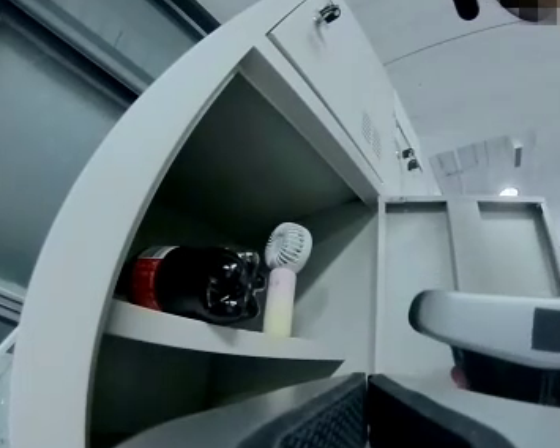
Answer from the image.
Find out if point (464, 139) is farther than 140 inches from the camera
No
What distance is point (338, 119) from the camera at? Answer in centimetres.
About 28.1 centimetres from the camera.
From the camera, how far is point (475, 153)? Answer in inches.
115.3 inches, roughly.
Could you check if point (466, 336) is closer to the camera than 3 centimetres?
No
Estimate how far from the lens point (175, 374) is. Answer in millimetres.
It's about 446 millimetres away.
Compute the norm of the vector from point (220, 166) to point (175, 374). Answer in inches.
Best guess: 16.1 inches.
